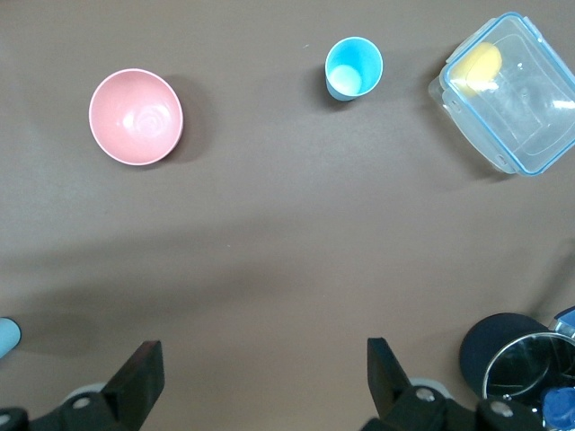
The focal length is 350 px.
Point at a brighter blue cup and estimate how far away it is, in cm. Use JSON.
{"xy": [354, 62], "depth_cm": 51.5}
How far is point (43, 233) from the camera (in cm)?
57.0
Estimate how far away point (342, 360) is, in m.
0.59
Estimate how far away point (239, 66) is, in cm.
53.6
